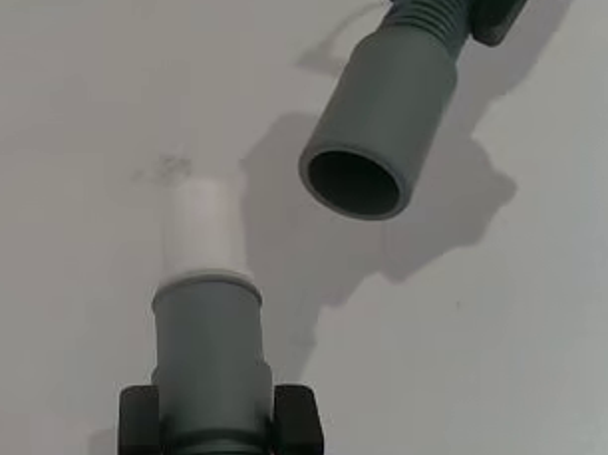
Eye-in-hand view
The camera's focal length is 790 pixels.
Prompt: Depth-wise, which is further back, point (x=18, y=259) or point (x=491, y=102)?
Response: point (x=491, y=102)

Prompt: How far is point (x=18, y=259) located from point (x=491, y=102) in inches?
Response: 8.6 in

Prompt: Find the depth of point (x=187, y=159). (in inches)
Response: 13.6 in

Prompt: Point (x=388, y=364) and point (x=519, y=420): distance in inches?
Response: 1.9 in

